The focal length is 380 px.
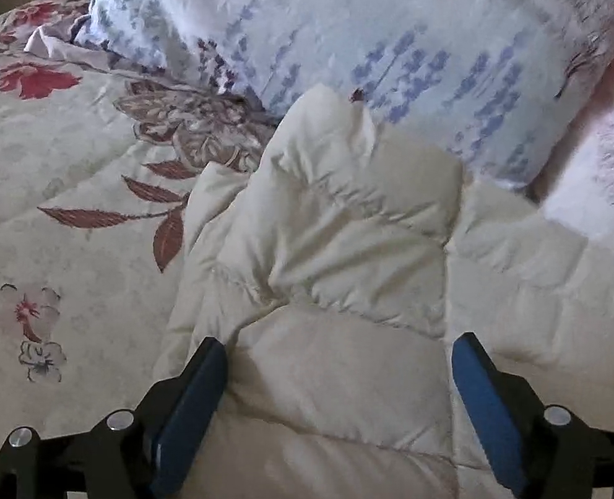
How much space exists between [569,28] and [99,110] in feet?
1.048

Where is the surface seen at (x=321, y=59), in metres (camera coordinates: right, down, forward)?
(0.007, -0.120, 0.221)

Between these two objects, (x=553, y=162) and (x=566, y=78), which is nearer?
(x=566, y=78)

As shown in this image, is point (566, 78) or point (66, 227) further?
point (566, 78)

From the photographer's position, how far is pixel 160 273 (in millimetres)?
166

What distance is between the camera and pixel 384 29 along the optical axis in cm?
20.3

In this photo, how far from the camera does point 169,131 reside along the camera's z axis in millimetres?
220

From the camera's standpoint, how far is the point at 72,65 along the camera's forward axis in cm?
22.0

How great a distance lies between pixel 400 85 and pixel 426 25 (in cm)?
4.4

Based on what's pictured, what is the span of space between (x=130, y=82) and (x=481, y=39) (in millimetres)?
242

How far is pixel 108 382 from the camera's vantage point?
0.126 m

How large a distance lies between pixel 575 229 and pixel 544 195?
0.041 meters

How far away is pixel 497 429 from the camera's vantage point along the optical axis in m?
0.077

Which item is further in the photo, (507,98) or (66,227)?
(507,98)

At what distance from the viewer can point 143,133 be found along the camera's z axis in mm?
211

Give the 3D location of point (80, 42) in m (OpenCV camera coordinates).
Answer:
(-0.185, -0.161, 0.231)

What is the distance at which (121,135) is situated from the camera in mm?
204

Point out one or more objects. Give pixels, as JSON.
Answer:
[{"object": "cream quilted puffer jacket", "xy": [356, 274]}]
